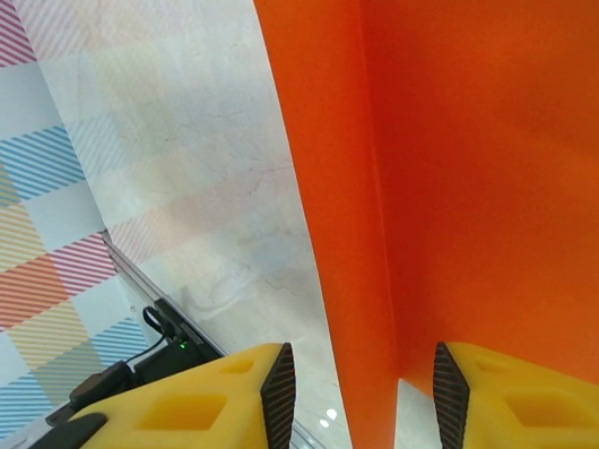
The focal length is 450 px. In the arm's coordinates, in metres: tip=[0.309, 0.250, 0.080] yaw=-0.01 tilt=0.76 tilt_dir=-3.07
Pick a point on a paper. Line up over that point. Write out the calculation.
Paper: at (509, 150)
Spot straight below the gripper: (521, 226)
Error right in the picture ≈ -0.007 m
Error up in the picture ≈ 0.024 m
Picture right, in the arm's axes = (cos(yaw), sin(yaw)) = (cos(-0.01), sin(-0.01)) = (1.000, -0.010)
Picture up, in the arm's axes = (-sin(yaw), cos(yaw)) = (0.010, 1.000)
Move = error right × picture right + error up × picture up = -0.007 × (1.000, -0.010) + 0.024 × (0.010, 1.000) = (-0.007, 0.024) m
New position = tip + move = (0.309, 0.250) + (-0.007, 0.024) = (0.302, 0.274) m
Length of the move = √((-0.007)² + 0.024²) = 0.025 m
Lined up before moving (within 0.02 m)? 0.025 ≥ 0.02, so no
